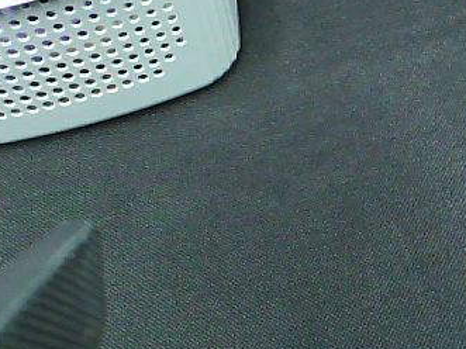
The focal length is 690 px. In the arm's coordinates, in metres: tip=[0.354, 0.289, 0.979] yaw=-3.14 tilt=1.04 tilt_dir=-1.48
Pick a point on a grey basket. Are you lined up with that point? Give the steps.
Grey basket: pixel (131, 48)
Spot straight below the gripper: below the picture
Offset right in the picture ≈ -0.123 m
Offset up in the picture ≈ 0.230 m
Picture right, in the arm's axes = (cos(yaw), sin(yaw)) = (cos(-3.14), sin(-3.14)) = (-1.000, -0.002)
Picture up, in the arm's axes = (-sin(yaw), cos(yaw)) = (0.002, -1.000)
Move = offset right × picture right + offset up × picture up = -0.123 × (-1.000, -0.002) + 0.230 × (0.002, -1.000) = (0.123, -0.230) m
New position = tip + move = (0.354, 0.289) + (0.123, -0.230) = (0.477, 0.059) m
Distance to move = √(0.123² + (-0.230)²) = 0.261 m
Lined up (within 0.02 m)? 0.261 ≥ 0.02, so no
